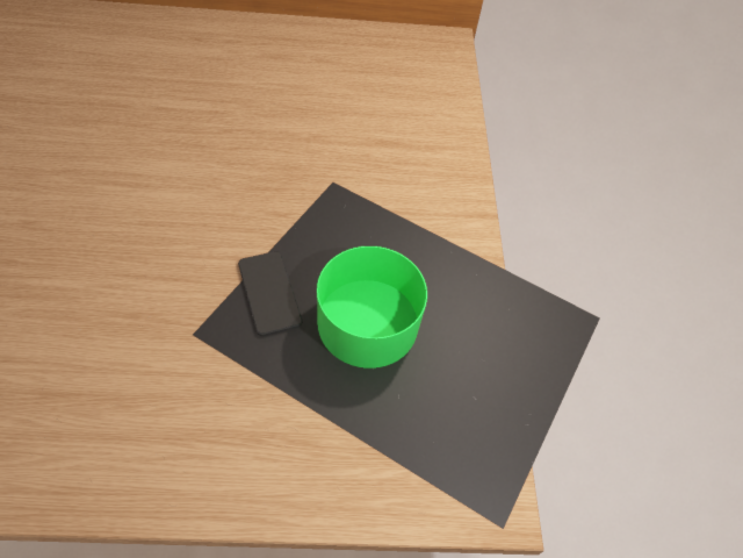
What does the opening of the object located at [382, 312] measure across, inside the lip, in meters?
0.154 m.
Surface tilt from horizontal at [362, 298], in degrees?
0 degrees.
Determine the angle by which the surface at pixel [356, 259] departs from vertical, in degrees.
1 degree.
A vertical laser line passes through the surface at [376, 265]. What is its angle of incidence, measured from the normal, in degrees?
89 degrees.
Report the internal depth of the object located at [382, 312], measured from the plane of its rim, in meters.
0.087 m.
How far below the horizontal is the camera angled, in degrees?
55 degrees.
